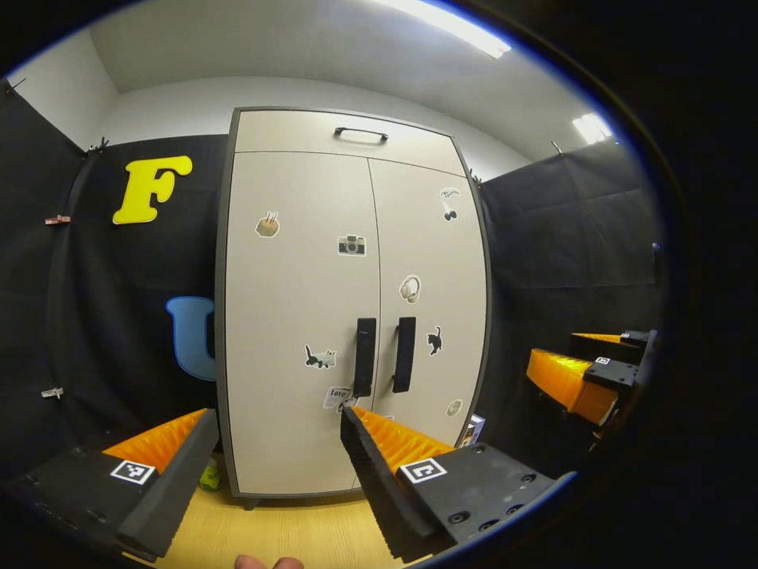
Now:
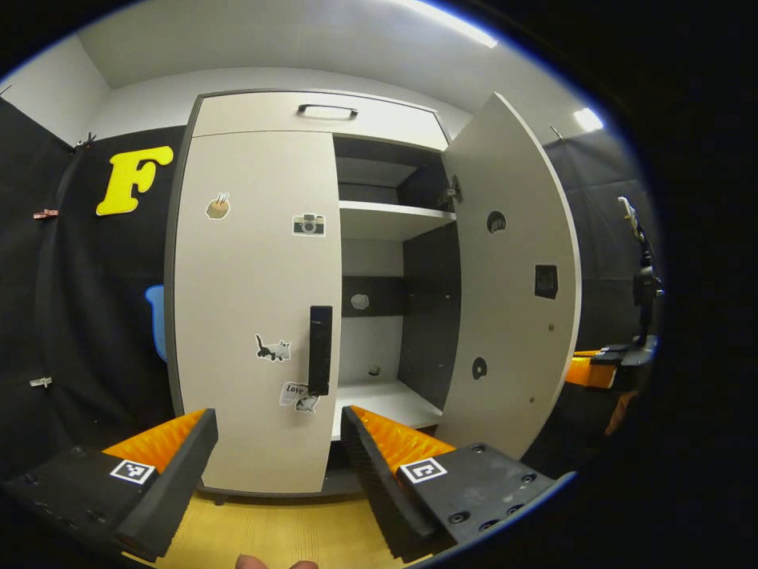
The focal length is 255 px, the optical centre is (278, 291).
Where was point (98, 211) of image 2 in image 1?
[115, 219]
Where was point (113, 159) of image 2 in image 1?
[129, 167]
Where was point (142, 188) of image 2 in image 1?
[161, 198]
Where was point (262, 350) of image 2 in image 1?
[310, 359]
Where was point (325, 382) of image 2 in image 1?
[368, 386]
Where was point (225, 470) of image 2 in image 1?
[264, 474]
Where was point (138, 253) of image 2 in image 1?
[157, 264]
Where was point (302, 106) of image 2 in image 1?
[337, 129]
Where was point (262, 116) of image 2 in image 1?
[301, 137]
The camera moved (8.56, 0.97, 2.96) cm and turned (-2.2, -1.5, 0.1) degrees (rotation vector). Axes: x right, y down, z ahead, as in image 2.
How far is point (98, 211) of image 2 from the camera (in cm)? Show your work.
Same point in image 1: (115, 219)
Lens distortion: too large to triangulate
Estimated depth ≈ 70.5 cm
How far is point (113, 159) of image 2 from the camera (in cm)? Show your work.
Same point in image 1: (129, 167)
Lens distortion: too large to triangulate
Estimated depth ≈ 70.5 cm
